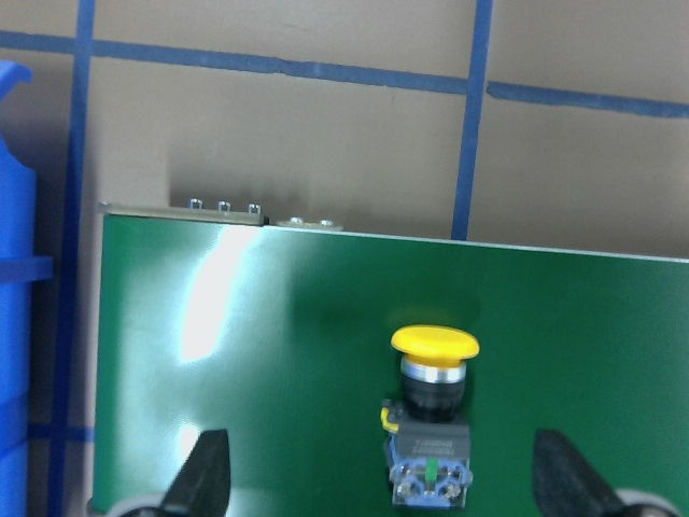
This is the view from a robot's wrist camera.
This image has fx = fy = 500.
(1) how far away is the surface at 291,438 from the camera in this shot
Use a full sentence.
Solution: The distance between the lens and the surface at 291,438 is 25.0 centimetres.
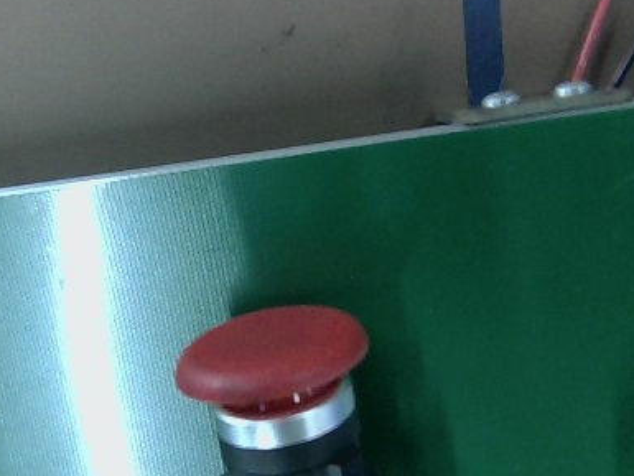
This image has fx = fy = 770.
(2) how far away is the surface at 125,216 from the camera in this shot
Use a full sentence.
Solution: The distance between the lens and the surface at 125,216 is 17.3 centimetres.
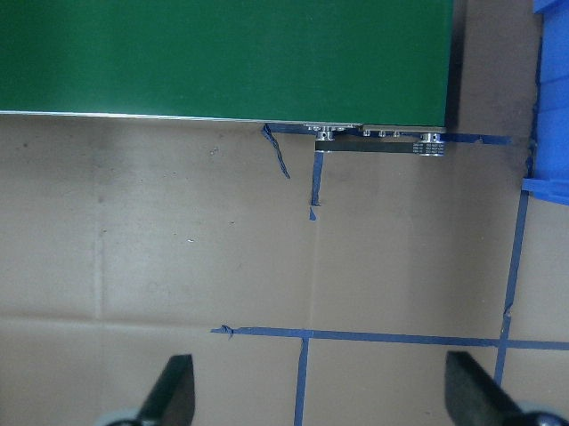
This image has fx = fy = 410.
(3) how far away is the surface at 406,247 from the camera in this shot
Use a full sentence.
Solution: The distance between the lens and the surface at 406,247 is 47.9 centimetres.
